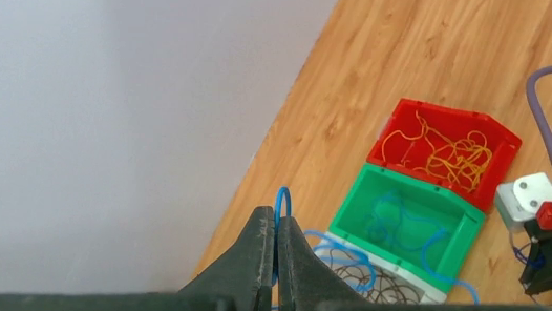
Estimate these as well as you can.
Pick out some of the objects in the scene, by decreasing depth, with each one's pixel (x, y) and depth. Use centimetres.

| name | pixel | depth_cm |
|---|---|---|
| green plastic bin | [390, 215] | 71.8 |
| red plastic bin | [402, 147] | 71.3 |
| yellow cable | [463, 163] | 67.9 |

